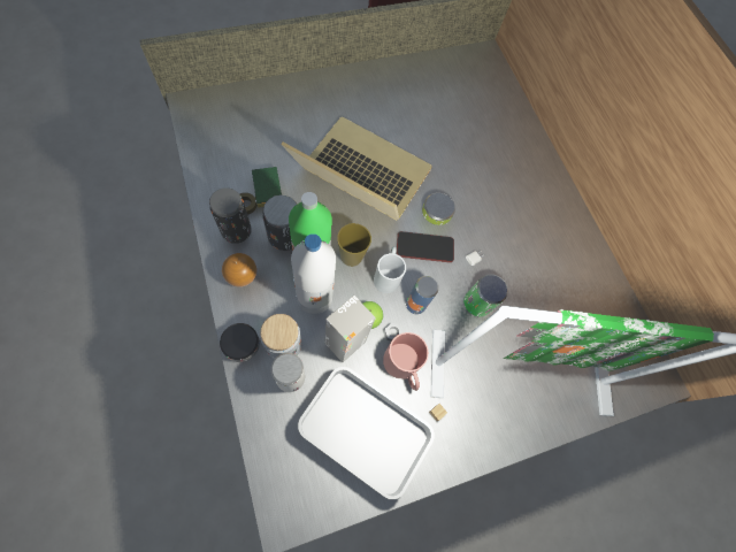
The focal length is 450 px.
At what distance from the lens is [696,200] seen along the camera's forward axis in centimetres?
96.2

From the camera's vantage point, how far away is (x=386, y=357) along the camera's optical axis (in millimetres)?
1002

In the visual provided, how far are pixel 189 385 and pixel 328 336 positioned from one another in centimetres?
88.5

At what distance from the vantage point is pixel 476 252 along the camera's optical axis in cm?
117.3

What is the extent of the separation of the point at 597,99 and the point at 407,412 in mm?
918

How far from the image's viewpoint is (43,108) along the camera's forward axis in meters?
1.971

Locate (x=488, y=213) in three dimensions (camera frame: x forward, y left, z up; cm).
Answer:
(124.1, -33.3, 17.4)

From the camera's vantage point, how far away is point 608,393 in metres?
1.073

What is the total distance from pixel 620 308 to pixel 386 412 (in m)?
0.676

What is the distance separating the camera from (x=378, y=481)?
960mm

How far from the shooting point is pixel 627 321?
0.683 meters

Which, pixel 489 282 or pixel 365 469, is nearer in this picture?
pixel 365 469

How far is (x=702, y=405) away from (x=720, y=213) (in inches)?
48.03

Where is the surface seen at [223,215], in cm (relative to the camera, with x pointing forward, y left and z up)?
(100.1, 32.3, 13.5)

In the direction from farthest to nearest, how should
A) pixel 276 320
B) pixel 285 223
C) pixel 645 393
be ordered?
pixel 645 393 > pixel 285 223 > pixel 276 320

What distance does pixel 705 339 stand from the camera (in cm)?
68.7

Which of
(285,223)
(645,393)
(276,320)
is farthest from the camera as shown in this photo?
(645,393)

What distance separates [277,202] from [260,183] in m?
0.171

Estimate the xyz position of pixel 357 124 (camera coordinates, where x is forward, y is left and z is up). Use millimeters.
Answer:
(1293, 32, 437)

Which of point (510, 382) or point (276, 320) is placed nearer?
point (276, 320)

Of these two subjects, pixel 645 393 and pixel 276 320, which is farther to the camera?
pixel 645 393

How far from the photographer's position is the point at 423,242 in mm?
1179

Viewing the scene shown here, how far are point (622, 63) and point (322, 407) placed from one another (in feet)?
3.470
